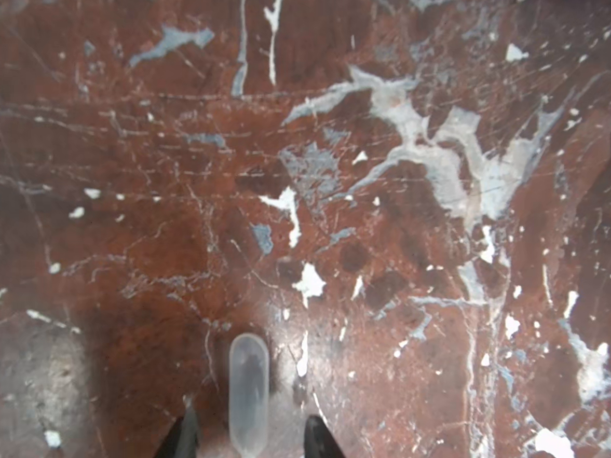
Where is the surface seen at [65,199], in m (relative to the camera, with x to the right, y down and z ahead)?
(-0.061, -0.007, 0.079)

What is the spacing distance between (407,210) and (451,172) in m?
0.02

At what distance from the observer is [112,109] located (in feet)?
0.27

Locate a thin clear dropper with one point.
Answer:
(246, 385)

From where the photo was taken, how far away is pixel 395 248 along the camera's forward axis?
0.12 metres

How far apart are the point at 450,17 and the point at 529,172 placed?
0.185 ft

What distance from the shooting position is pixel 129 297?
88mm

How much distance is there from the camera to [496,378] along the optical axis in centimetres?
14.3

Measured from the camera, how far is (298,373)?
0.11 meters

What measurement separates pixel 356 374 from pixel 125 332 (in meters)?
0.07

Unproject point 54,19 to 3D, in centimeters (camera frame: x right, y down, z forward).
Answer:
(-5.9, -4.6, 7.4)

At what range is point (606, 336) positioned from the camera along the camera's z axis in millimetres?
162

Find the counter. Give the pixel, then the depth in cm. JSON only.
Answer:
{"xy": [130, 144], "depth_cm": 8.4}

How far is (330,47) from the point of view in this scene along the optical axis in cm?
10.1

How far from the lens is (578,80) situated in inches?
5.38

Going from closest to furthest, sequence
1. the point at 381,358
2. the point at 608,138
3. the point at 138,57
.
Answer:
the point at 138,57, the point at 381,358, the point at 608,138

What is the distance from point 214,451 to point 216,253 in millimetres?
59

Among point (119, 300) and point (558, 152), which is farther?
point (558, 152)

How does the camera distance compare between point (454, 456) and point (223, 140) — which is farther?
point (454, 456)
